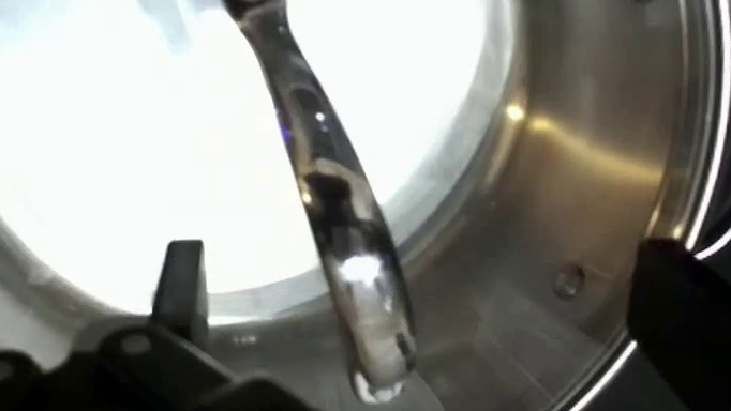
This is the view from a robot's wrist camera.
* **point column 480, row 72 depth from viewpoint:** 33.6 cm
* **d(point column 497, row 229, point column 13, row 0):** 21.1 cm
* **point column 442, row 313/point column 13, row 0 farther from lens:** point column 442, row 313
* **estimated 3D distance, point column 442, row 313 to point column 181, row 18:** 16.0 cm
* **range point column 462, row 94 to point column 428, row 374:** 11.7 cm
